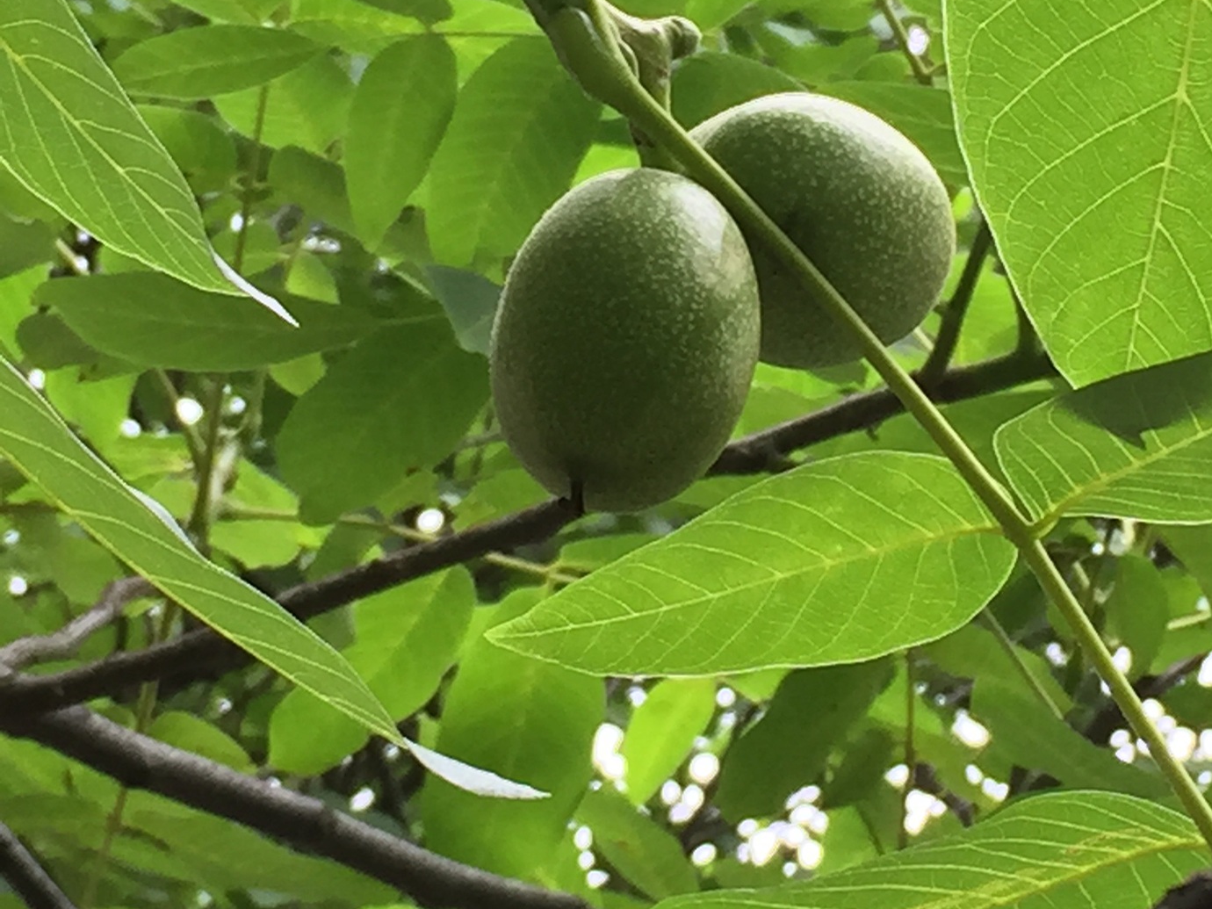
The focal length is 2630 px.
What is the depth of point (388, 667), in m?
0.520
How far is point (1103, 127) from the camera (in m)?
0.328
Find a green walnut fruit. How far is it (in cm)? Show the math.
Position in the image: (624, 341)
Edge pixels: (591, 506), (662, 172)
Size in the image = sqrt((662 - 591)^2 + (506 - 172)^2) = 341 px
Physical size: about 4.9 cm
Depth = focal length * physical size / size in the image = 2630 * 4.9 / 341 = 37.8 cm
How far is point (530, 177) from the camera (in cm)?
47.3
